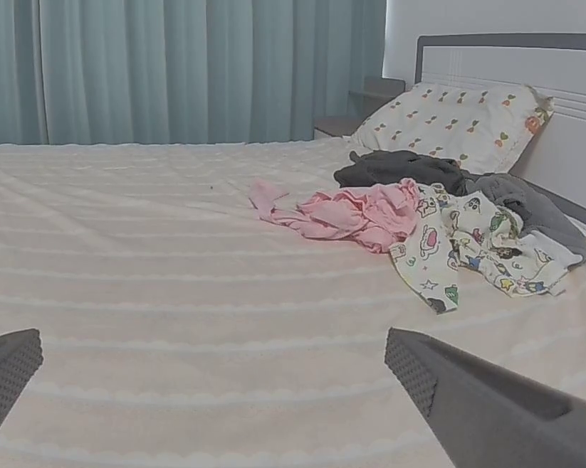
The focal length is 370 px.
Seen from the camera, the surface at column 302, row 144 lies at a depth of 1.423 metres.
The estimated depth of the surface at column 407, row 419 from the camera is 0.386 metres.
Of the surface at column 249, row 267 and the surface at column 75, row 351, the shallower in depth is the surface at column 75, row 351.
As far as I can tell, the surface at column 227, row 235 is 0.721 metres from the camera.
In the real scene, the surface at column 302, row 144 and the surface at column 75, row 351 are separated by 1.173 metres, point to point.
The distance between the camera and the surface at column 53, row 74 comes out to 1.266 metres.
Relative to the camera, the surface at column 174, row 161 sits at a depth of 1.140 metres.
